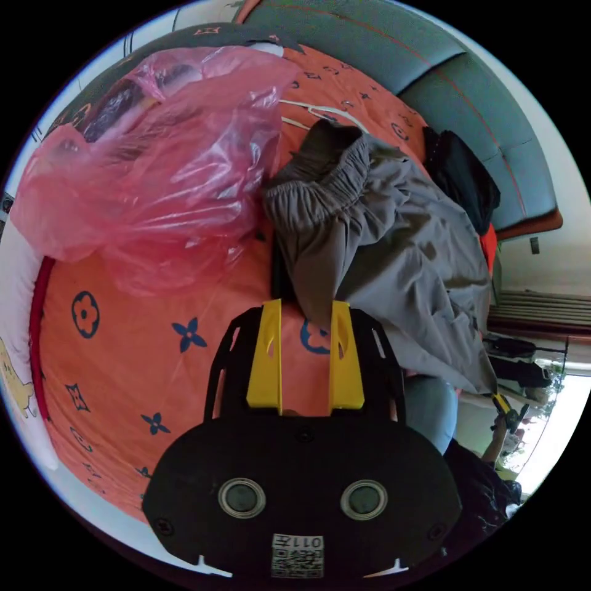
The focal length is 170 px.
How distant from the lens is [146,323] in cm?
16.6

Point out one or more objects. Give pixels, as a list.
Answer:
- pink plastic bag [154,154]

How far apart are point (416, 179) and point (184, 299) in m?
0.491

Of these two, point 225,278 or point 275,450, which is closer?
point 275,450

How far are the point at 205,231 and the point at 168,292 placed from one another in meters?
0.087

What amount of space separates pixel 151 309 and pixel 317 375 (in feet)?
0.781

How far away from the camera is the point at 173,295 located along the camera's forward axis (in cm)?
17.9

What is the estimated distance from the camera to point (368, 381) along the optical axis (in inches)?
2.64

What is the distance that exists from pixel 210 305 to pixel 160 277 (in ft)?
0.243

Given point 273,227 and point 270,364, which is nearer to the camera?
point 270,364

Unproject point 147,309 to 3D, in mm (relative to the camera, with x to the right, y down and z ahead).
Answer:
(-188, 11, 167)

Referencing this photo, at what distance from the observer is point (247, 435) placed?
0.147ft

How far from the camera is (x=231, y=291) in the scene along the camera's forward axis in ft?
0.651

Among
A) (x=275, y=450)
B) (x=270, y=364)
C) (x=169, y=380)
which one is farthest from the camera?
(x=169, y=380)

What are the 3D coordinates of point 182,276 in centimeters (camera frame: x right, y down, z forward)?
(-13.8, -3.0, 17.9)

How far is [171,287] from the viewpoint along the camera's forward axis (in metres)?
0.177

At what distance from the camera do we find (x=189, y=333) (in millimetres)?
181

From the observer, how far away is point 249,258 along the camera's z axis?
0.673 feet
